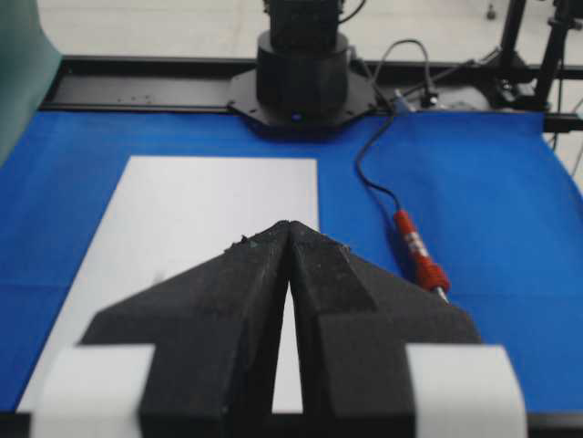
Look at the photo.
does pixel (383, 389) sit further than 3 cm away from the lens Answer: Yes
